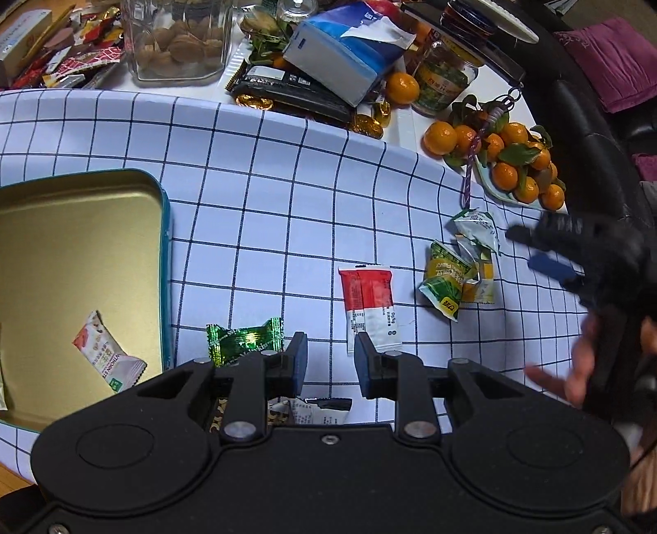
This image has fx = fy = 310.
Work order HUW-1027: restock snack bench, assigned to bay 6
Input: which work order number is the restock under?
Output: The restock is under work order HUW-1027.
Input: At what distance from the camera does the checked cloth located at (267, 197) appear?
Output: 10.5 inches
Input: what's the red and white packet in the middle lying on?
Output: the checked tablecloth
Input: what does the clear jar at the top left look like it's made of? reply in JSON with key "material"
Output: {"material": "clear glass or plastic"}
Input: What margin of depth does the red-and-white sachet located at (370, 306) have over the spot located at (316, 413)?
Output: 1.8 inches
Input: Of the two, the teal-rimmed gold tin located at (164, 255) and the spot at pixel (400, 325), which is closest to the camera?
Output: the teal-rimmed gold tin located at (164, 255)
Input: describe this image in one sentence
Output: A black gripper hovers over a table with a checked cloth, scattered wrapped sweets, a tray and some small orange citrus fruit, while a hand holds a black device at the right.
